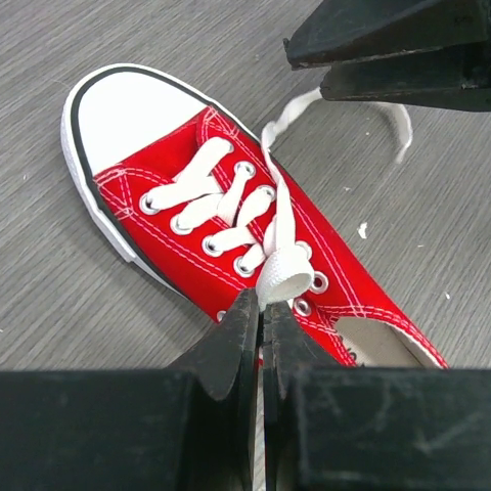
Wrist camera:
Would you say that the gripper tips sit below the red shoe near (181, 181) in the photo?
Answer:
yes
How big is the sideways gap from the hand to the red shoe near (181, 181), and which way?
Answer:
left 0.034 m
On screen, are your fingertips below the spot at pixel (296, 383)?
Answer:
no
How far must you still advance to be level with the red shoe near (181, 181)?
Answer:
0.065 m
